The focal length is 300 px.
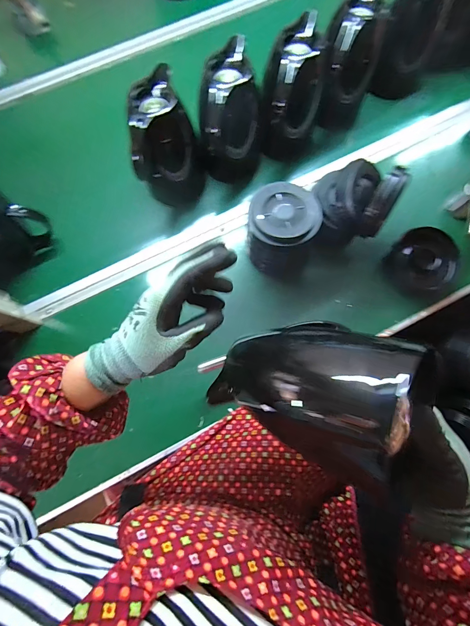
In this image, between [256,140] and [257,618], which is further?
[256,140]

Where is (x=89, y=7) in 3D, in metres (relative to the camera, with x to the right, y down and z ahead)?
(-0.406, -0.850, 0.846)

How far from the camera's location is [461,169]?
2.242 feet

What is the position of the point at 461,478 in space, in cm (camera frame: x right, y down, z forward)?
(20.4, 14.9, 27.3)

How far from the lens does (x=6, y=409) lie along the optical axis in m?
0.286

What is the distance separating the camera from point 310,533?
0.442 m

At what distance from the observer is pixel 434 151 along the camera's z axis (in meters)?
0.685

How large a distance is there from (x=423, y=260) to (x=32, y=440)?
2.158 ft

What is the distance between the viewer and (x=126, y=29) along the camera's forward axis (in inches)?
35.79

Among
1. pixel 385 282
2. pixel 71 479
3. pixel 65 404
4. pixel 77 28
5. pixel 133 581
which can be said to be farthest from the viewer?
pixel 77 28

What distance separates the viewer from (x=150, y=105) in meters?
0.497

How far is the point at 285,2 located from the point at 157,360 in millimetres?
990

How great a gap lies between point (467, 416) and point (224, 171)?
70.2 cm

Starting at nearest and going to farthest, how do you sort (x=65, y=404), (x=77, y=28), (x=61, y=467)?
(x=65, y=404), (x=61, y=467), (x=77, y=28)

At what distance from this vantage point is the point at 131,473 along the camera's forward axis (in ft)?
1.717

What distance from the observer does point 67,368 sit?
308 mm

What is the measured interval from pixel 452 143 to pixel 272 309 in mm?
567

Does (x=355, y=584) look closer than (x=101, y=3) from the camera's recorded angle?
Yes

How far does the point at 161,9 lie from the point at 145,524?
1.277 m

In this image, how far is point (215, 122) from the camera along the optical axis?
0.510m

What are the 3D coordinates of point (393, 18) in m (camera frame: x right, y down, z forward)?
(0.283, -0.526, 0.543)

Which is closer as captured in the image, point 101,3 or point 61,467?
point 61,467

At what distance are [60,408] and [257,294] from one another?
413 millimetres
